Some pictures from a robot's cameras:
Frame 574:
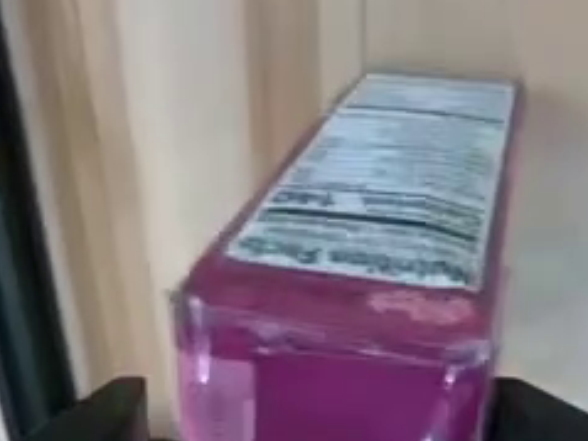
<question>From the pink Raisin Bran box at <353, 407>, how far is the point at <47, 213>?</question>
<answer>Around 0.17 m</answer>
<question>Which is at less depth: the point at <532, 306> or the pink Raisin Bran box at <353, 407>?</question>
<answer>The pink Raisin Bran box at <353, 407></answer>
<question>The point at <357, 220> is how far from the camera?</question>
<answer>Around 0.11 m</answer>
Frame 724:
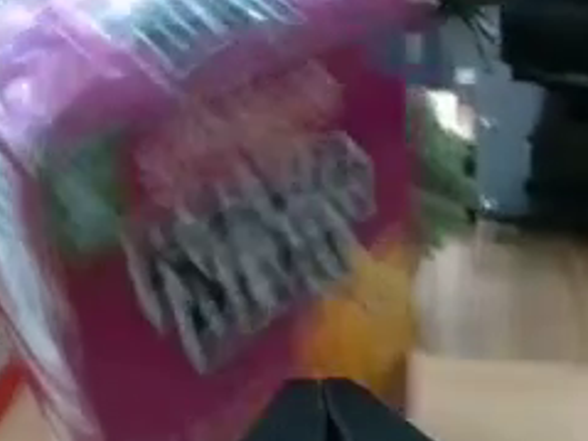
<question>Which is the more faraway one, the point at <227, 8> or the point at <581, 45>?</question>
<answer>The point at <581, 45></answer>
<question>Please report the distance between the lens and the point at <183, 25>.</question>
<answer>Around 0.12 m</answer>
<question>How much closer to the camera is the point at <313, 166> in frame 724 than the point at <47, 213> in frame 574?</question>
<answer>0.11 m</answer>
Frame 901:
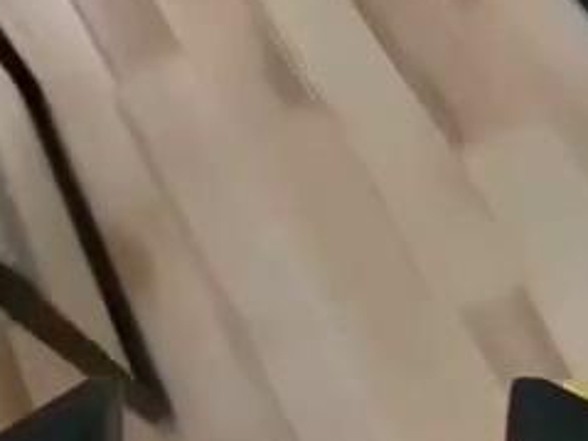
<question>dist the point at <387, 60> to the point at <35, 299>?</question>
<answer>Around 0.26 m</answer>
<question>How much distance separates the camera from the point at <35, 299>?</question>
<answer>Around 0.20 m</answer>
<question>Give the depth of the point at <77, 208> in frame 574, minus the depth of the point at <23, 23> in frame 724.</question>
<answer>0.11 m</answer>
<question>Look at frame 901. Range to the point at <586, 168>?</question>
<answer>Around 0.37 m</answer>
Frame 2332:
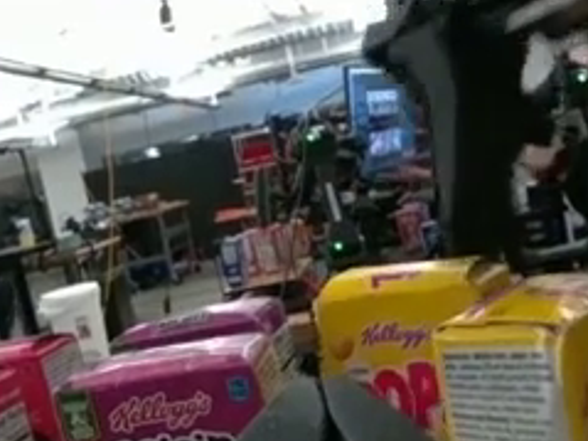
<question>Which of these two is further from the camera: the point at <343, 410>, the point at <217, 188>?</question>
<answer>The point at <217, 188></answer>
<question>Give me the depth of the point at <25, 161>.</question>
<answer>Around 5.13 m</answer>
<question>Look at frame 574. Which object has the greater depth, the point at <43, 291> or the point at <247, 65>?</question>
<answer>The point at <43, 291></answer>
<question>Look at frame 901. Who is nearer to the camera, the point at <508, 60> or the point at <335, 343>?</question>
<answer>The point at <335, 343></answer>
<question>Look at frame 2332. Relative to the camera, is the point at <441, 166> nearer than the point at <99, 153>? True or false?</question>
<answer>True</answer>
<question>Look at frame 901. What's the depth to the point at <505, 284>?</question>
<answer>Around 0.35 m</answer>
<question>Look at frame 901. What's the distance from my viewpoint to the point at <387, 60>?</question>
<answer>Around 0.41 m</answer>
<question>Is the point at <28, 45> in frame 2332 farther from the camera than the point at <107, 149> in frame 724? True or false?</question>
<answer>True</answer>
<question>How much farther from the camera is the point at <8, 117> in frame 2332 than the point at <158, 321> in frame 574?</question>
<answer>5.04 m</answer>
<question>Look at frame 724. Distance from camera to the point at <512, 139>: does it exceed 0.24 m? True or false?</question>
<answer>True</answer>
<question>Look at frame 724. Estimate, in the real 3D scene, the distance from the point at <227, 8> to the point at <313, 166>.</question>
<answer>Around 0.03 m</answer>
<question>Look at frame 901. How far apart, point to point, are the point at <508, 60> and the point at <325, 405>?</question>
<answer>Around 0.19 m</answer>
